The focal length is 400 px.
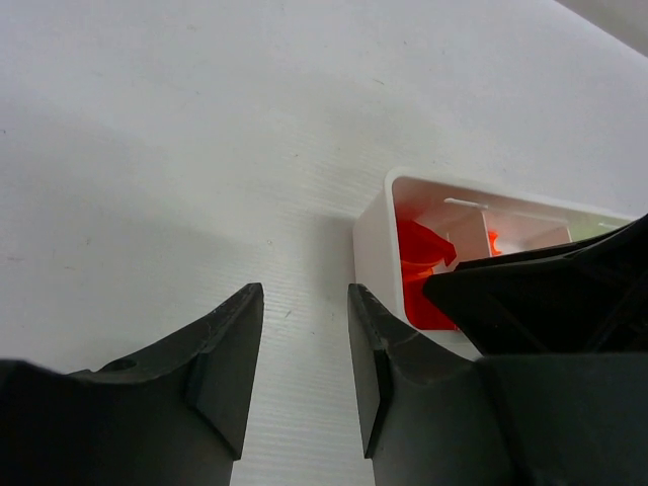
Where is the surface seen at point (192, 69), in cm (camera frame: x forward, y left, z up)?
(26.3, 9.0, 12.0)

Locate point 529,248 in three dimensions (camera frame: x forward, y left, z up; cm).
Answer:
(32.8, -16.9, 0.0)

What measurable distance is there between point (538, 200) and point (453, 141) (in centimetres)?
10.5

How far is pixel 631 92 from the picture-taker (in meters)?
0.515

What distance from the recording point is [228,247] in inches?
9.20

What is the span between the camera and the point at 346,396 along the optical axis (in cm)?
23.4

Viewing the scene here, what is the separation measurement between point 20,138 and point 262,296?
0.550 feet

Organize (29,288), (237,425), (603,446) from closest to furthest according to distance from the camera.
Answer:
(603,446) → (237,425) → (29,288)

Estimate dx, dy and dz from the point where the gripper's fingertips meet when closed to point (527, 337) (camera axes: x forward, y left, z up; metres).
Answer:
(0.021, -0.092, -0.022)

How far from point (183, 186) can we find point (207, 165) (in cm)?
2.1

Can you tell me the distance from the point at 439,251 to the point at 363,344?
159 mm

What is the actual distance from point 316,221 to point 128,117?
0.130m

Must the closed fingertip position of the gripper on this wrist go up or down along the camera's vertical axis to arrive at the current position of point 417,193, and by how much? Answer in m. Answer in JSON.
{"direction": "up", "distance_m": 0.050}

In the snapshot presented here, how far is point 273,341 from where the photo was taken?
227 millimetres

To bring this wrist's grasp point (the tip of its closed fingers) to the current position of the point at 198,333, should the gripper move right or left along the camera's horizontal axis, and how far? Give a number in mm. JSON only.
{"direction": "left", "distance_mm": 25}

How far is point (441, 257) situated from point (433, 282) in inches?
1.77

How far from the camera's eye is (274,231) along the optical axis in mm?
249

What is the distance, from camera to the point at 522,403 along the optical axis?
0.032 metres

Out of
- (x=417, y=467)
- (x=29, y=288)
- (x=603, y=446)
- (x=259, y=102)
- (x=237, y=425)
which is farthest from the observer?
(x=259, y=102)

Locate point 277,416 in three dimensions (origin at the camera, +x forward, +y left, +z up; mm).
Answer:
(215, 26, -91)

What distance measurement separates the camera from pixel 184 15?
0.275 metres

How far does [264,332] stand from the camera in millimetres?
226

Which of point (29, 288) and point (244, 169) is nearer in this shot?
point (29, 288)

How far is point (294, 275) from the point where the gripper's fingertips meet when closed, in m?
0.096

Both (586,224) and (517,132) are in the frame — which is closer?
(586,224)

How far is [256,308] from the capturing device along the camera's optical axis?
0.444ft
